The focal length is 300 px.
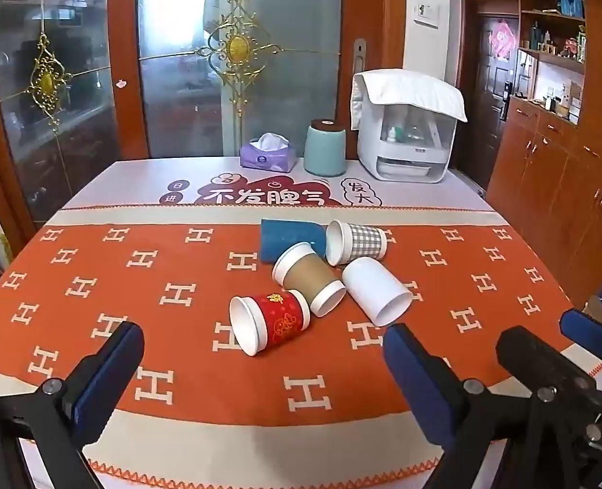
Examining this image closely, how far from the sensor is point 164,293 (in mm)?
417

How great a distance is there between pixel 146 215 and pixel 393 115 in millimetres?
679

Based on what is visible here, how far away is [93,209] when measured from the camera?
592 mm

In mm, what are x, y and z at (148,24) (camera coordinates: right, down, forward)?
(-445, -679, 626)

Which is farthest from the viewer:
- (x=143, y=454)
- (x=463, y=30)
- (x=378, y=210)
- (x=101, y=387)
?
(x=463, y=30)

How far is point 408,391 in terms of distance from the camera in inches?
3.72

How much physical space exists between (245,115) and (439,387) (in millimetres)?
956

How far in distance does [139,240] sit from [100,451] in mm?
404

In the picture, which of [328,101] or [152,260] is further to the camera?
[328,101]

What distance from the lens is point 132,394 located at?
279 millimetres

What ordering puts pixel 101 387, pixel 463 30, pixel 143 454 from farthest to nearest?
pixel 463 30 → pixel 143 454 → pixel 101 387

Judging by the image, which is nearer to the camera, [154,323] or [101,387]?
[101,387]

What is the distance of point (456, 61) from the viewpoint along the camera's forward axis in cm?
299.8

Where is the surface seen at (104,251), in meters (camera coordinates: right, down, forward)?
(-0.375, 0.016, 0.476)

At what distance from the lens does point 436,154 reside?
0.781m

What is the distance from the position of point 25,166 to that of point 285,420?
1414 mm

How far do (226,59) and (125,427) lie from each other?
3.031 ft

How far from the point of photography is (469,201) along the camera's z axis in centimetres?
78.6

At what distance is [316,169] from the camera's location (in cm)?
80.9

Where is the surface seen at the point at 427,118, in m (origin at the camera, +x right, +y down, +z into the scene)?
(0.369, -0.351, 0.733)

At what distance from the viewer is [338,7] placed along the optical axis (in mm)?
692

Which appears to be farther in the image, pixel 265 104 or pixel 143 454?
pixel 265 104

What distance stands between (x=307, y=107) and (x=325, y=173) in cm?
26.5
